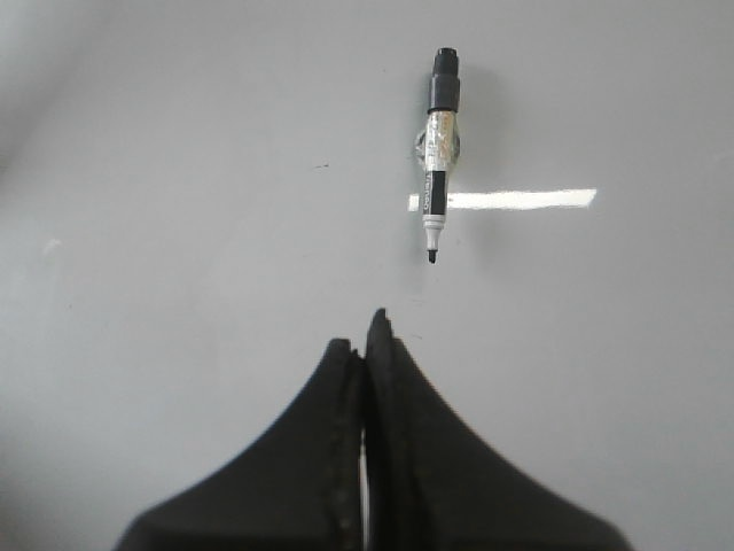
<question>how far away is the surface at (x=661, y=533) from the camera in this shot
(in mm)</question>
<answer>Roughly 382 mm.</answer>
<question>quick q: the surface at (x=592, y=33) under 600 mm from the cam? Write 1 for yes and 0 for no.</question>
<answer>1</answer>
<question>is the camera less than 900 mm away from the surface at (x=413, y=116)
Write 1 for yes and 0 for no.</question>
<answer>1</answer>
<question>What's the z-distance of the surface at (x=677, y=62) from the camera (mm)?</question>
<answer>Close to 381 mm.</answer>
